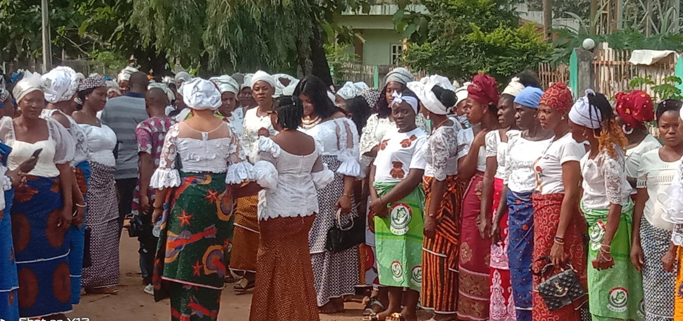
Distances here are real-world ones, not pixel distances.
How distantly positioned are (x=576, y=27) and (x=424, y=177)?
43416mm

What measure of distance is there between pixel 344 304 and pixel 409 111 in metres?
2.16

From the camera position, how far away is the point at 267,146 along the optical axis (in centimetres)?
700

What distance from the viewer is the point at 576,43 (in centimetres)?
1953

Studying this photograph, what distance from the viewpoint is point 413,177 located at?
7.46 m

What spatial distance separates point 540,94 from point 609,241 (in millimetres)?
1213

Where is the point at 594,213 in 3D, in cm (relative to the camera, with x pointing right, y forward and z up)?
(154, 595, -32)

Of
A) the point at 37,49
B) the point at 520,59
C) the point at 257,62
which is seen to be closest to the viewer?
the point at 257,62

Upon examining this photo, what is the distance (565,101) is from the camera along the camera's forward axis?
243 inches

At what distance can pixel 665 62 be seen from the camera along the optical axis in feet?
37.0

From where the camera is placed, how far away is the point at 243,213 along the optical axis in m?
9.09

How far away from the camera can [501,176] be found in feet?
22.6

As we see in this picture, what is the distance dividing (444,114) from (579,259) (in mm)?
1655

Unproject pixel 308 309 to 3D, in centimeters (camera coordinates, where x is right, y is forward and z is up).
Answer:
(-24, 726, -111)

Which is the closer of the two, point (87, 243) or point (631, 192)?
point (631, 192)

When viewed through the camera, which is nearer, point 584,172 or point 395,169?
point 584,172

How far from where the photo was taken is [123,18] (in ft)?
63.4

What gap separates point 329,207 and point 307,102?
0.91m

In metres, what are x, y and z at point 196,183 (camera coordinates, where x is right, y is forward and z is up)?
(-1.02, 6.85, -0.16)

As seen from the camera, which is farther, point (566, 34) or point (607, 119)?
point (566, 34)

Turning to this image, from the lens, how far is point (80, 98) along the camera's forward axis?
8.69 m

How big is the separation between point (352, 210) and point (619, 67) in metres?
5.81

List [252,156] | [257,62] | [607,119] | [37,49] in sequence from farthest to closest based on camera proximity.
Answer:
[37,49]
[257,62]
[252,156]
[607,119]
